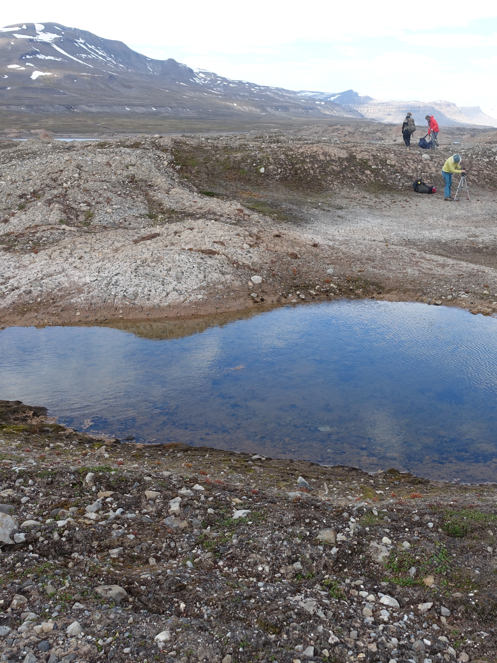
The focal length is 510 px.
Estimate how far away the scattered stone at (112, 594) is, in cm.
527.0
